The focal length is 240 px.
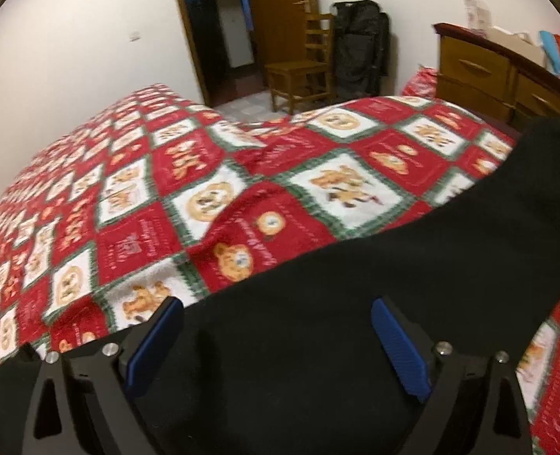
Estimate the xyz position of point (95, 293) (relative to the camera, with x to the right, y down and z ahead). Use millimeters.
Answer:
(-156, 55, 152)

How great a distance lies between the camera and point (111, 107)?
0.783 metres

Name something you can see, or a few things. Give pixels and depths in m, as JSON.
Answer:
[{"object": "black bag", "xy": [358, 48], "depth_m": 1.198}, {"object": "open doorway", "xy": [214, 37], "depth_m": 2.739}, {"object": "black pants", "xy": [362, 297], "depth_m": 0.120}, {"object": "wooden chair", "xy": [303, 72], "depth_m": 1.443}]

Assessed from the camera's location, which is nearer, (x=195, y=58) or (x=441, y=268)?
(x=441, y=268)

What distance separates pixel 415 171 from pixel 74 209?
467 mm

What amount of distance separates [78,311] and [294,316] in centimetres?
19.3

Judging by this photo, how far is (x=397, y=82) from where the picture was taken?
1.280 metres

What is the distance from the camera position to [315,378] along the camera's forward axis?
103 millimetres

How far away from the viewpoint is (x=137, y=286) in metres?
0.162

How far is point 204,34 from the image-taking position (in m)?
2.602

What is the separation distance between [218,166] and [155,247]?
0.120 meters

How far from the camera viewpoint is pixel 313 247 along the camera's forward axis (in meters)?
0.155

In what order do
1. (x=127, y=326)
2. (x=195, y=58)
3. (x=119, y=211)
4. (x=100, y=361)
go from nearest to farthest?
1. (x=100, y=361)
2. (x=127, y=326)
3. (x=119, y=211)
4. (x=195, y=58)

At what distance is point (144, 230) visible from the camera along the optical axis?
21.4cm

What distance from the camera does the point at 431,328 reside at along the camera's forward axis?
0.102 meters

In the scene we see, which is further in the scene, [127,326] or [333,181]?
[333,181]

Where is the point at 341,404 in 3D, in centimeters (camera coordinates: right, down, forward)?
(3.1, 8.7, 9.0)

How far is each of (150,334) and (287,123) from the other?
454mm
